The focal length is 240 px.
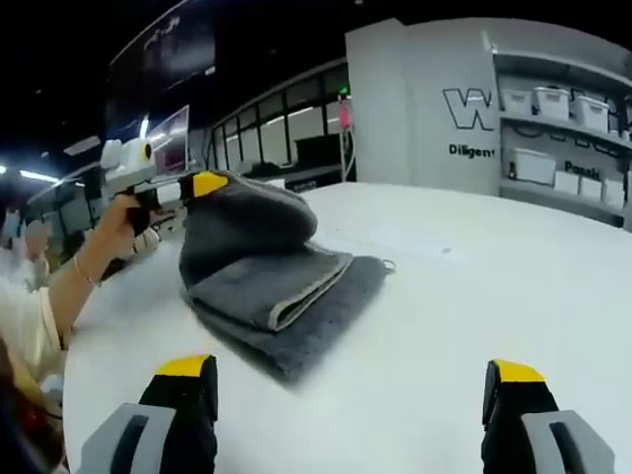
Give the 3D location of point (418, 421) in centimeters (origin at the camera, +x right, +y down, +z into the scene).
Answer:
(6.6, 12.6, 11.6)

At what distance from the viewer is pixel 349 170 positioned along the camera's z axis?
2794mm

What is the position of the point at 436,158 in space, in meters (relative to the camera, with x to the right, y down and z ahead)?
(1.270, -0.875, 2.250)

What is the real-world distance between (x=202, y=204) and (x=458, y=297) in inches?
13.32

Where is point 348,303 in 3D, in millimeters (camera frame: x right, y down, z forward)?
(31, 64, 224)

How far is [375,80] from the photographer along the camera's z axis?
2.26 m

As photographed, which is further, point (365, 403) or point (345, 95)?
point (345, 95)

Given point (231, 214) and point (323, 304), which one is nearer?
point (323, 304)

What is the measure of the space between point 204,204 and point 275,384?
229 mm

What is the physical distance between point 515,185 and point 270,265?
79.78 inches

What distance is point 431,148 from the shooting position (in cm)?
224.2

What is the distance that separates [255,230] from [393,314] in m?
0.20

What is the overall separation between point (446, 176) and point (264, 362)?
261.9 centimetres

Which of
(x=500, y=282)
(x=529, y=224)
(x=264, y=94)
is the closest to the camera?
(x=500, y=282)

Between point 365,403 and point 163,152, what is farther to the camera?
point 163,152

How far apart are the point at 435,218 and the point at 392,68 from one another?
2.49 m

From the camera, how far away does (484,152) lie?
73.14 inches

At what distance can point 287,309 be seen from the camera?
195mm

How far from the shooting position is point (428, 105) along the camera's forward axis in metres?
2.08

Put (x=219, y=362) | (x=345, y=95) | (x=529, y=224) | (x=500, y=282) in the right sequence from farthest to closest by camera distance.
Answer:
(x=345, y=95), (x=529, y=224), (x=500, y=282), (x=219, y=362)

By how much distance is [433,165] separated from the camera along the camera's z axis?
2.29 m

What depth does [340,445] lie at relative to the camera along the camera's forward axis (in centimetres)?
11.2

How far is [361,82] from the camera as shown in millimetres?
2359
